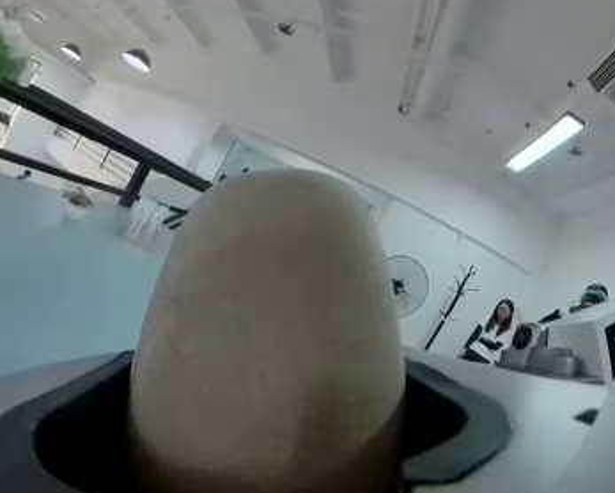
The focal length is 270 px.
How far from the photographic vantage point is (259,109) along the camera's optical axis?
4.21 meters

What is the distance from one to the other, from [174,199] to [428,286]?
382.5 centimetres

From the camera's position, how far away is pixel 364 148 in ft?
13.16

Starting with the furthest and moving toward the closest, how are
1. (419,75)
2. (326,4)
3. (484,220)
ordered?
(484,220), (419,75), (326,4)

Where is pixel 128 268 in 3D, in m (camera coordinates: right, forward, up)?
(-0.408, 0.529, -0.059)

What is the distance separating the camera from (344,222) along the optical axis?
0.301ft

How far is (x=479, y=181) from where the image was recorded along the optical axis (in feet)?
12.42

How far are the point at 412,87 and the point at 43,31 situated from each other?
720.2cm

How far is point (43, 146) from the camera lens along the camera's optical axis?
12.155 feet

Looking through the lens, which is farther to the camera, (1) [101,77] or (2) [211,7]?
(1) [101,77]

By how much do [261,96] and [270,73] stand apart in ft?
1.59

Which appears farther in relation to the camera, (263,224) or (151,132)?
(151,132)

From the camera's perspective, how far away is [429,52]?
2454mm

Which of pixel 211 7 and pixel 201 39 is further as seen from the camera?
pixel 201 39

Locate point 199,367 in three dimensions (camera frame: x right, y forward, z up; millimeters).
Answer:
(-31, 72, -37)

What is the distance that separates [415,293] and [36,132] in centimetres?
762.5

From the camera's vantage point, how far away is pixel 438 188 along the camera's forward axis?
12.667ft

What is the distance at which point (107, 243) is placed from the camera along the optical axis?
56.3 cm

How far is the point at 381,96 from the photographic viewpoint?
13.079 feet

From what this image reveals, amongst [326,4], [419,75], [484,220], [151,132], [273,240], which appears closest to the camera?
[273,240]

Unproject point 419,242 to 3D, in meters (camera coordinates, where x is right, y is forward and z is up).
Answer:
(1.638, 3.890, 0.048)

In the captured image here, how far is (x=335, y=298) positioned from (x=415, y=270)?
3.90 metres
